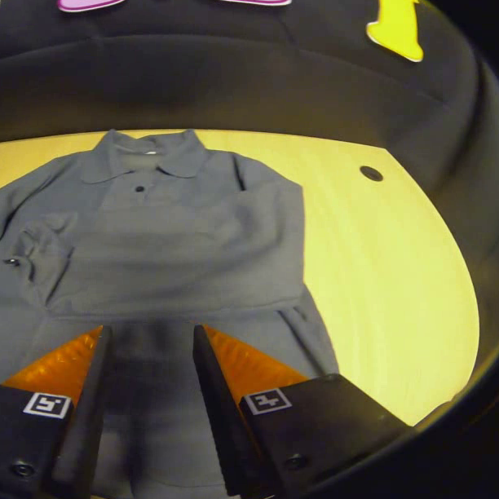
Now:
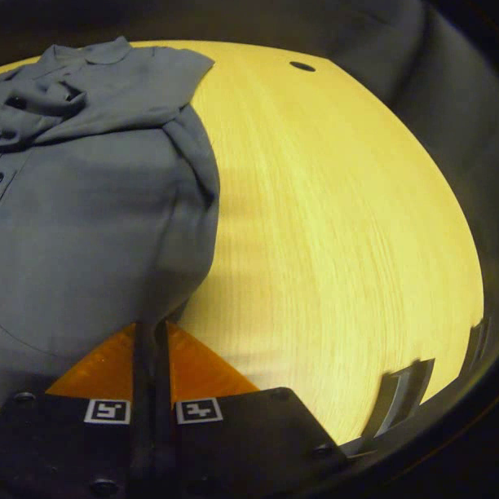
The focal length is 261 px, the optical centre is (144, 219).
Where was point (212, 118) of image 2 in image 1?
[319, 291]
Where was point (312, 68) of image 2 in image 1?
[380, 174]
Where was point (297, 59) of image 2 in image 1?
[365, 162]
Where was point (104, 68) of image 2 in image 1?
[182, 182]
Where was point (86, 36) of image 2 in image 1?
[146, 118]
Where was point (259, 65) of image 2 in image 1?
[338, 181]
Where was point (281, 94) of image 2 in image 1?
[366, 237]
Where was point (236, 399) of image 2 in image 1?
on the gripper
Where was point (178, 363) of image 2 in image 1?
on the gripper
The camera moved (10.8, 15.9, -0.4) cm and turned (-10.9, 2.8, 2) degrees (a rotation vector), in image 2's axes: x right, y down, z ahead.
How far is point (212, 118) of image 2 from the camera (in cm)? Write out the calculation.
In image 1: (319, 291)
Lens distortion: too large to triangulate
Depth ≈ 25.4 cm
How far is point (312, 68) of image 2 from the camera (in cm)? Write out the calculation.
In image 1: (380, 174)
Lens distortion: too large to triangulate
Depth ≈ 36.0 cm
